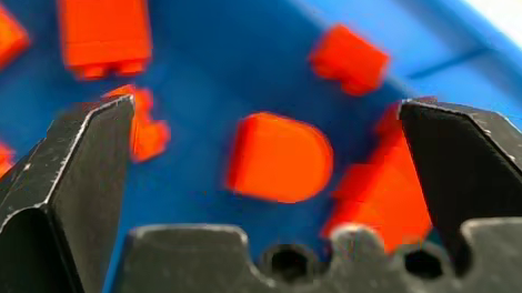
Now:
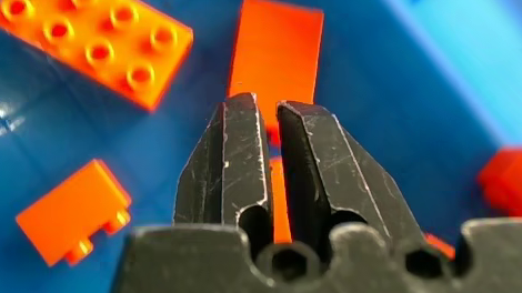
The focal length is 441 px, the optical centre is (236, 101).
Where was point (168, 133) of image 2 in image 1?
[27, 91]
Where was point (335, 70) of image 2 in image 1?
out of view
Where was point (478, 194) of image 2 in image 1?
[312, 71]
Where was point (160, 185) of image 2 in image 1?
[33, 136]
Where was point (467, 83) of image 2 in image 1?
out of view
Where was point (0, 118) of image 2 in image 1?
out of view
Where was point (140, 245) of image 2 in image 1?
on the gripper
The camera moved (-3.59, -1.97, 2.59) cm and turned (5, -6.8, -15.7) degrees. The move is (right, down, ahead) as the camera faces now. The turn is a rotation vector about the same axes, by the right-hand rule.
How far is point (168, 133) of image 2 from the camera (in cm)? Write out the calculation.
In image 1: (27, 91)
Lens distortion: small
With the camera's turn undone = (27, 91) rotated by (-5, 6.8, 15.7) degrees = (93, 82)
Shift in x = 93 - 168 = -75 px
Pixels from centre = 93 - 236 = -143 px
Depth = (focal length × move right - pixels from centre × move ahead) / shift = (441 × (-3.59) - (-143) × 2.59) / (-75) = (-1583.19 - (-370.37)) / (-75) = -1212.82 / (-75) = 16.2 cm
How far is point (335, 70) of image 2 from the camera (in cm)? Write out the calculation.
In image 1: out of view, so can't triangulate
Depth by eye ≈ 16.8 cm
